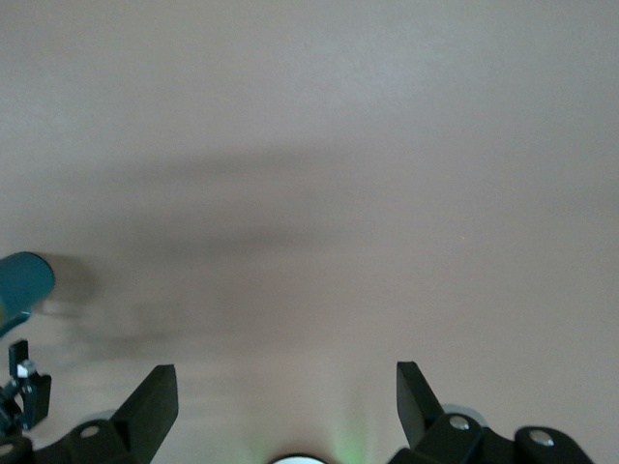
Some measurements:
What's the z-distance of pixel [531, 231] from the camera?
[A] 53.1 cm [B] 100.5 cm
A
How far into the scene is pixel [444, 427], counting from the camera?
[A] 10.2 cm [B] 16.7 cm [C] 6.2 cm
A
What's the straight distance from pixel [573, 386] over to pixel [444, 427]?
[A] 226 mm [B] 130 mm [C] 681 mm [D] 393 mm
C
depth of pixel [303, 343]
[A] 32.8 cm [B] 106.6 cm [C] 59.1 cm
C
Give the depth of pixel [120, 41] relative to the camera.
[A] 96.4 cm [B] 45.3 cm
B
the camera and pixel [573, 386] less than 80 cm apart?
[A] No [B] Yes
B
